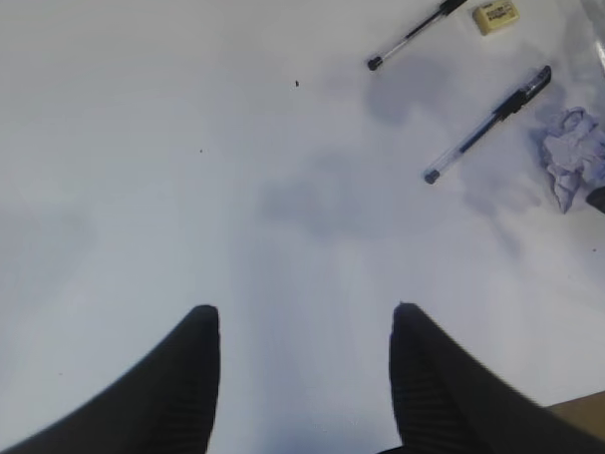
Q: I'd like the distance from the camera to the eraser at (497, 15).
(A) 40.2 cm
(B) 19.7 cm
A: A
Q: I'd like the distance from the camera to the spot at (309, 235).
(A) 20.2 cm
(B) 34.9 cm
(C) 11.7 cm
(D) 6.8 cm
A: B
Q: I'd like the distance from the camera to the spot at (90, 190).
(A) 17.1 cm
(B) 32.1 cm
A: B
Q: I'd like the distance from the camera to the spot at (411, 296).
(A) 35.8 cm
(B) 160.0 cm
(C) 75.7 cm
A: A
Q: I'd like the distance from the camera to the spot at (289, 224).
(A) 94.7 cm
(B) 21.0 cm
(C) 34.7 cm
(D) 57.3 cm
A: C
Q: I'd like the distance from the camera to the spot at (151, 169).
(A) 51.8 cm
(B) 80.7 cm
(C) 33.2 cm
A: C
Q: Depth reading at the spot at (571, 199)?
(A) 69.4 cm
(B) 123.0 cm
(C) 39.1 cm
(D) 218.2 cm
A: C
Q: Give me the range from the camera to the spot at (251, 438).
(A) 20.5 cm
(B) 32.0 cm
A: B
